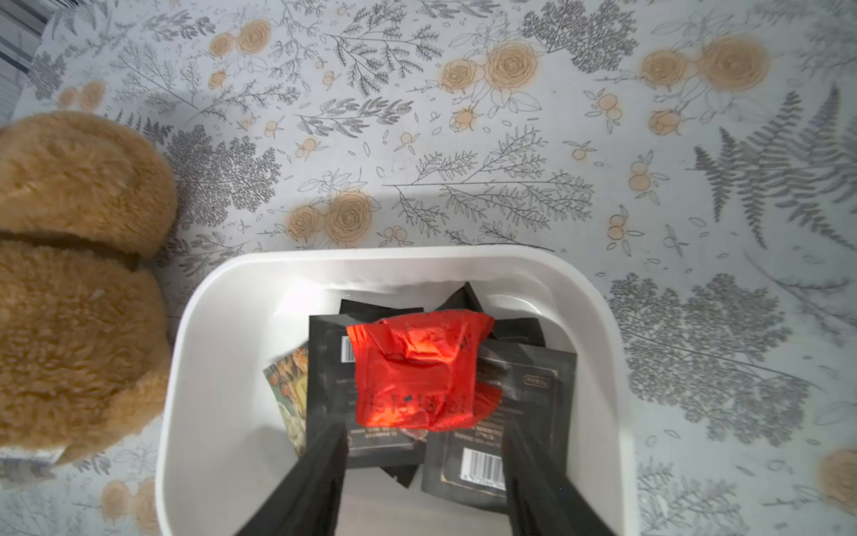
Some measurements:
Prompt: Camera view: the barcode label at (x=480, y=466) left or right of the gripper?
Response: right

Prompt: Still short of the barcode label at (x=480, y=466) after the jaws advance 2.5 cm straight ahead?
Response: yes

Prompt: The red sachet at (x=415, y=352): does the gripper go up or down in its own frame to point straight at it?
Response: down

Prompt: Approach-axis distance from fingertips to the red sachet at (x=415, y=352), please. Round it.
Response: about 0.07 m

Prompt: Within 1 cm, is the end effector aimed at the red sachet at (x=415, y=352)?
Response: no

